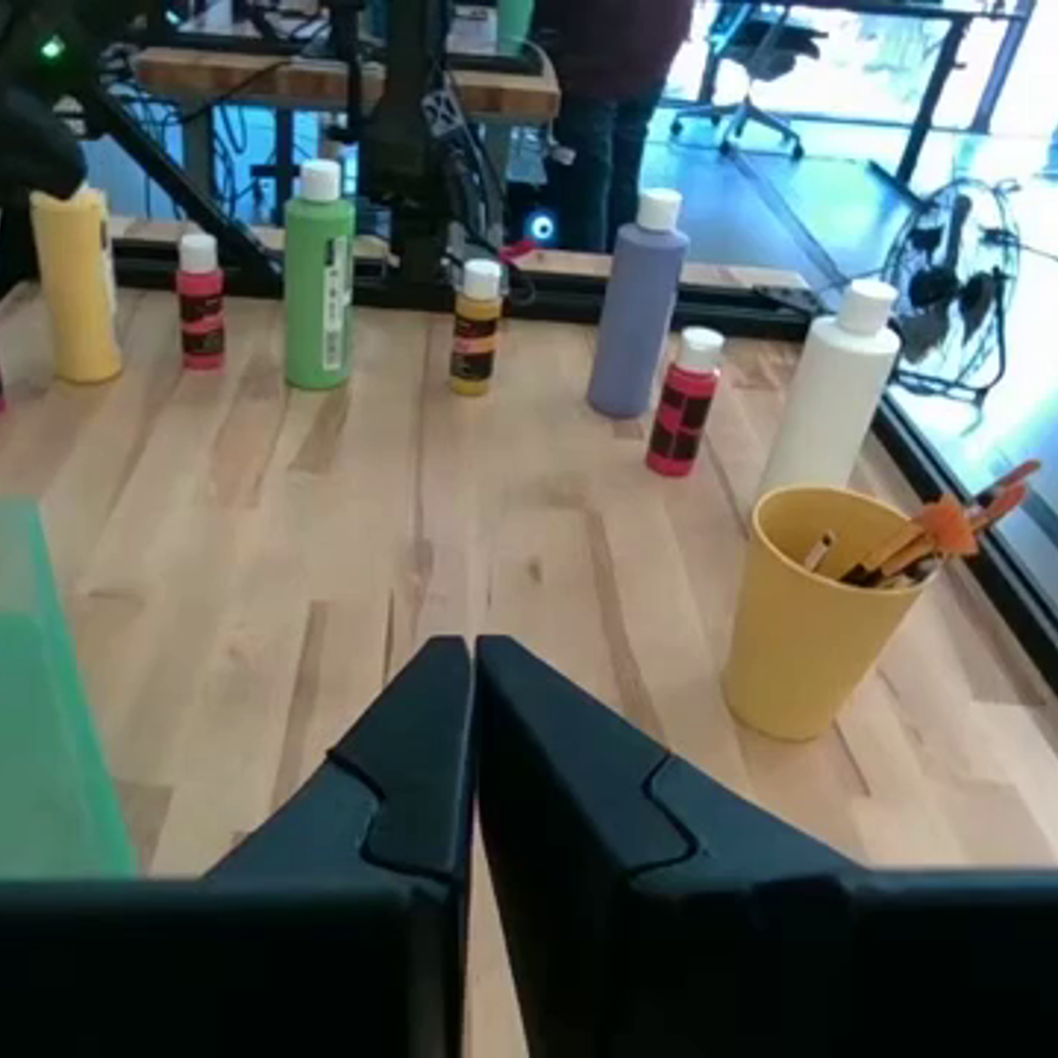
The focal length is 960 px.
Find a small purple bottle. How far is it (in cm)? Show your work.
Position in the image: (650, 245)
Edge pixels: (615, 414), (663, 190)
Apparent span = sqrt((663 - 615)**2 + (414 - 190)**2) = 229 px
Physical span ~ 16.4 cm
Distance = focal length * physical span / apparent span = 960 * 16.4 / 229 = 68.8 cm
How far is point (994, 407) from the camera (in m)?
2.639
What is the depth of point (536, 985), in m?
0.080
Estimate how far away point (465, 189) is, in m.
0.808
